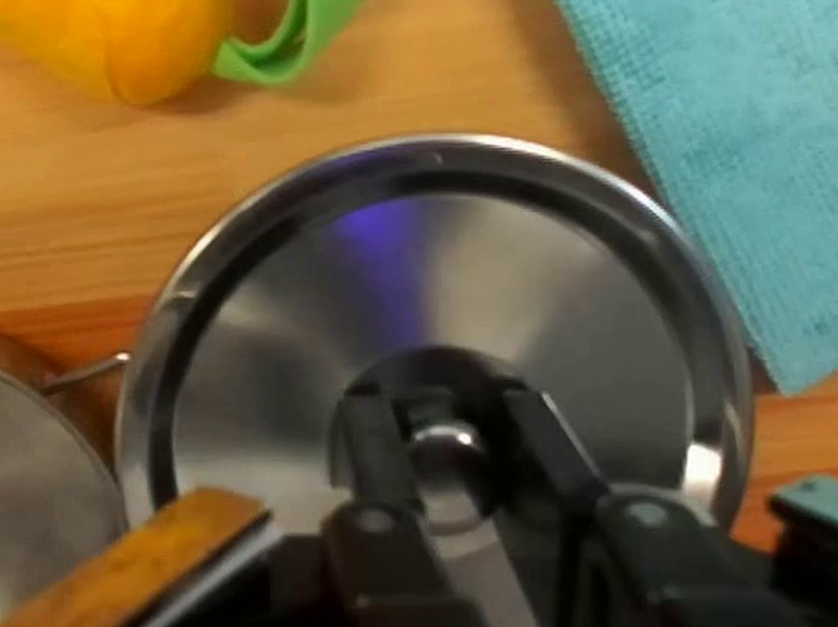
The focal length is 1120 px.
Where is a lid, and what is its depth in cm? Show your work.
Location: (457, 263)
Edges: (139, 336), (739, 327)
Size in pixels = √((739 - 139)² + (336 - 327)²) = 600 px
True size ≈ 9.6 cm
Depth = focal length · true size / size in pixels = 1120 · 9.6 / 600 = 17.9 cm
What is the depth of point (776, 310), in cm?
23.2
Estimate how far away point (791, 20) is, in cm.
21.5
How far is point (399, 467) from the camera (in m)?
0.15
